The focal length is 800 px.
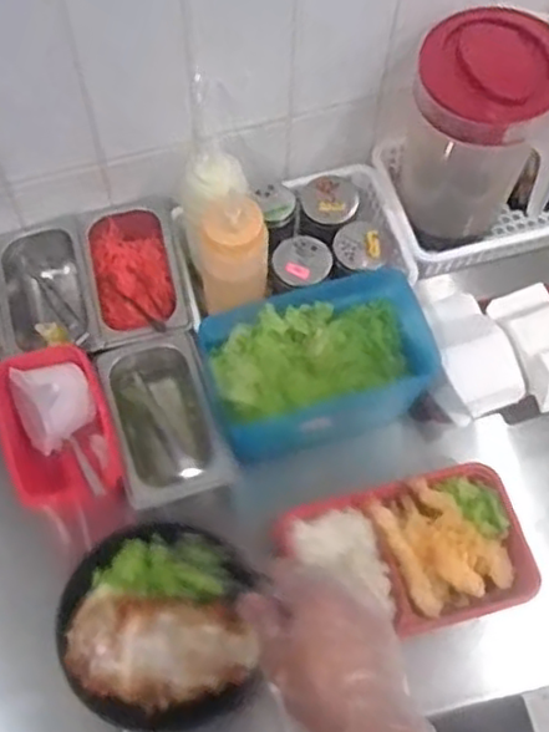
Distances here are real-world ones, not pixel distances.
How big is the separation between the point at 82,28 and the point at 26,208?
8.53 inches

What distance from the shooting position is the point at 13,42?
750 mm

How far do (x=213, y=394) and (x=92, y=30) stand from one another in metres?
0.354

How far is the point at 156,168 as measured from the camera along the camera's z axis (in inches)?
34.74

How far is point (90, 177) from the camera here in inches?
34.64

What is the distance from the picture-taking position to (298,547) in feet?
2.474

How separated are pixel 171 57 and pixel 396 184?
300 millimetres

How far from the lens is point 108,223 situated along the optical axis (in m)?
0.920

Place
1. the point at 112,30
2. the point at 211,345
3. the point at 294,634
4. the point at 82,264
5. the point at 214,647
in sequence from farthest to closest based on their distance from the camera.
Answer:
1. the point at 82,264
2. the point at 211,345
3. the point at 112,30
4. the point at 214,647
5. the point at 294,634

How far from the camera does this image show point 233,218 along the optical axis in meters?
0.755

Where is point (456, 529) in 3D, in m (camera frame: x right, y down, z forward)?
(0.171, 0.156, 0.758)

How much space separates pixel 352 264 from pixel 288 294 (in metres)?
0.086

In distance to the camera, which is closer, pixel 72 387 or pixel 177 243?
pixel 72 387

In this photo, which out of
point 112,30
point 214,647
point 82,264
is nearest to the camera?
point 214,647

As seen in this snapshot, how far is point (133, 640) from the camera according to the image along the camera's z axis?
0.688m

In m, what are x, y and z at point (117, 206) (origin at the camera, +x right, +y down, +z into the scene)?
(-0.177, -0.177, 0.905)

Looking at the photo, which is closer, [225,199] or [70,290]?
[225,199]

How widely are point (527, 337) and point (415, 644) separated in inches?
12.95

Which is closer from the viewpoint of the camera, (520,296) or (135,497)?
(135,497)

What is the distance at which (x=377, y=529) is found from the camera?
29.47 inches

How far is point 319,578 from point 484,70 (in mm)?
507

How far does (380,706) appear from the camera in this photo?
19.14 inches

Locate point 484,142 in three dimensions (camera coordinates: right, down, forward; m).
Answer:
(0.197, -0.209, 0.799)
